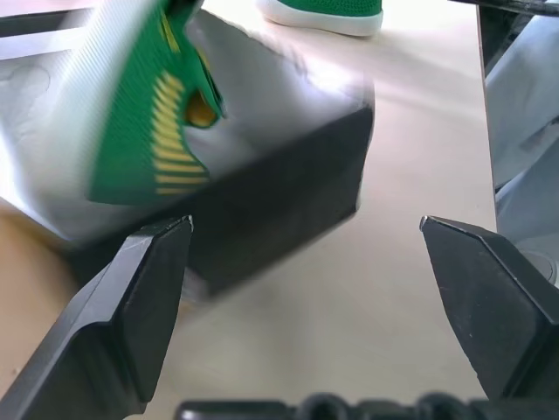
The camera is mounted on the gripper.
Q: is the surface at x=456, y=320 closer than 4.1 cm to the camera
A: no
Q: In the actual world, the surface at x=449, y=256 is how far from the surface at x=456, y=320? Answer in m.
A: approximately 0.016 m
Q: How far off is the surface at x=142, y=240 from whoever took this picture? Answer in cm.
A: approximately 7.6 cm
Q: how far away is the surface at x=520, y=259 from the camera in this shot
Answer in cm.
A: approximately 7.2 cm
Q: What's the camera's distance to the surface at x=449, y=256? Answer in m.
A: approximately 0.089 m
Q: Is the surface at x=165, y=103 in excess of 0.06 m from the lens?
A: yes
